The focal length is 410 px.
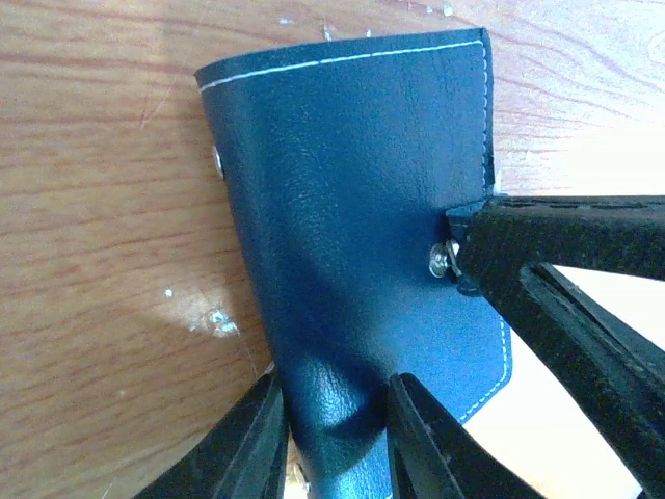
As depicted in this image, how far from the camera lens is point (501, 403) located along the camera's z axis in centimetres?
16.3

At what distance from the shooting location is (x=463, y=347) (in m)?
0.108

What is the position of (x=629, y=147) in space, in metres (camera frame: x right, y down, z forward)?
(0.149, -0.051, 0.199)

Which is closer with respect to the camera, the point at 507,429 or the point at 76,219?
the point at 76,219

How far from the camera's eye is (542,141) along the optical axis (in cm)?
15.1

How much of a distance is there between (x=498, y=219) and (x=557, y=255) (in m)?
0.013

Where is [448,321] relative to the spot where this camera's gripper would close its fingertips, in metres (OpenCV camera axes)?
(0.029, -0.017, 0.008)

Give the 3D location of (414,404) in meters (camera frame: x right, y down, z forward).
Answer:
(0.016, 0.029, 0.076)

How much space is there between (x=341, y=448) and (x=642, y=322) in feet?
0.848

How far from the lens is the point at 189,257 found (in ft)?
0.264

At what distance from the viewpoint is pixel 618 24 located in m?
0.173

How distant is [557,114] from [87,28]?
0.156 metres

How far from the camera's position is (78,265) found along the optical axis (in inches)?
2.74

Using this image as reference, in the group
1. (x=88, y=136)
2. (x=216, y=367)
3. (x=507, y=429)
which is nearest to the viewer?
(x=88, y=136)

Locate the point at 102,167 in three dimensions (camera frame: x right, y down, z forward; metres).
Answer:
(-0.039, -0.014, 0.069)

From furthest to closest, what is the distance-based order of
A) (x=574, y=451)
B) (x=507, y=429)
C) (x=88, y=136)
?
(x=574, y=451), (x=507, y=429), (x=88, y=136)

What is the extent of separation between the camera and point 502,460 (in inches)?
6.77

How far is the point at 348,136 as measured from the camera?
0.076 meters

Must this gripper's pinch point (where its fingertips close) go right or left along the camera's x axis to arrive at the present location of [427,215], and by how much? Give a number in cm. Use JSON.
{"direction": "right", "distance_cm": 2.1}

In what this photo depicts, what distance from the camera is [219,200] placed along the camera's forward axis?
0.270 feet

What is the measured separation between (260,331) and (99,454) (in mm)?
38

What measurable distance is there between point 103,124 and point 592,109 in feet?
0.610

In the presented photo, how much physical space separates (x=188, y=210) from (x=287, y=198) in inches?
0.86

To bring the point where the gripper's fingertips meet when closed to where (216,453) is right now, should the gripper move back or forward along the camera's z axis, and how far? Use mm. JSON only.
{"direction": "back", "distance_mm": 35}

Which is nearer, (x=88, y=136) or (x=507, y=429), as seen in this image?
(x=88, y=136)

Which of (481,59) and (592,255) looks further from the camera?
(481,59)

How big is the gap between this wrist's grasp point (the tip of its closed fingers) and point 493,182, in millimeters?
68
